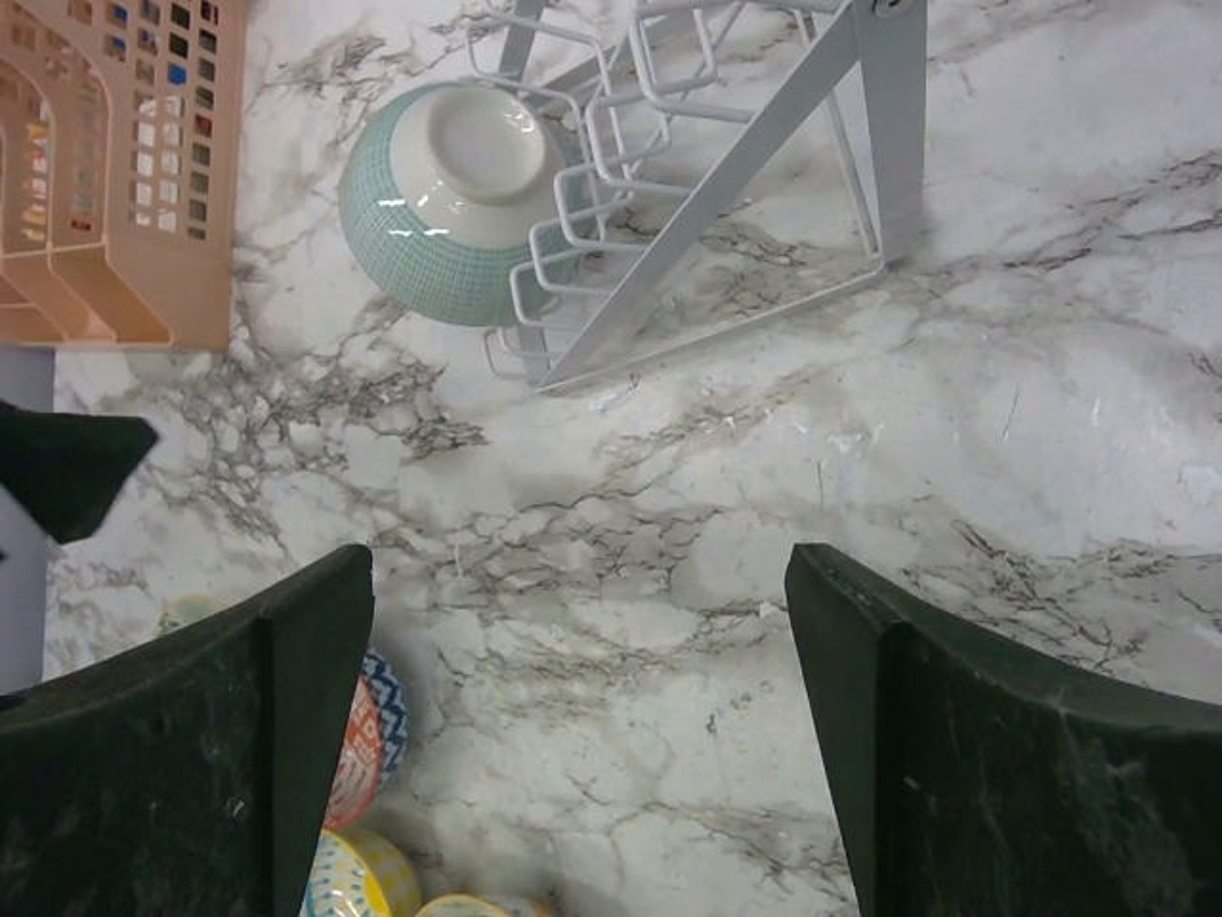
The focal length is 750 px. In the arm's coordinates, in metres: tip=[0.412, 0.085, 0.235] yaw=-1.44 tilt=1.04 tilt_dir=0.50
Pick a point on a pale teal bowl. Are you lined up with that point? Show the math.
Pale teal bowl: at (451, 281)
Where the gripper would land if it went straight down: (849, 523)
Offset right in the picture ≈ -0.135 m
Offset up in the picture ≈ 0.103 m
Picture right, in the arm's axes = (cos(yaw), sin(yaw)) = (cos(-1.44), sin(-1.44)) = (0.130, -0.991)
Picture up, in the arm's axes = (-sin(yaw), cos(yaw)) = (0.991, 0.130)
Move = offset right × picture right + offset up × picture up = -0.135 × (0.130, -0.991) + 0.103 × (0.991, 0.130) = (0.085, 0.147) m
Target = tip + move = (0.412, 0.085) + (0.085, 0.147) = (0.497, 0.232) m
Length of the move = √(0.085² + 0.147²) = 0.170 m
Lined up (within 0.02 m)? 0.170 ≥ 0.02, so no
